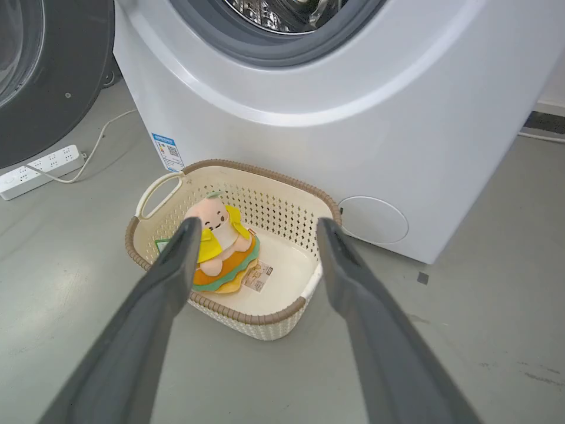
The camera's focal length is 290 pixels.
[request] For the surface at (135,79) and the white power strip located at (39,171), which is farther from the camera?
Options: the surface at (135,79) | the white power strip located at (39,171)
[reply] the white power strip located at (39,171)
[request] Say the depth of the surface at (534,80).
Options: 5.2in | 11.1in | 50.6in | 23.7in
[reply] 11.1in
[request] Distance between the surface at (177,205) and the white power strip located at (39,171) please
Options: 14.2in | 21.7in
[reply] 21.7in
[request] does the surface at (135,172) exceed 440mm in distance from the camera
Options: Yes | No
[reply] Yes
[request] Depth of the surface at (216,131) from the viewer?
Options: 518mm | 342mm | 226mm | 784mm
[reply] 518mm
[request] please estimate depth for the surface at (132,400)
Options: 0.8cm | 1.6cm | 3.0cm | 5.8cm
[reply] 5.8cm
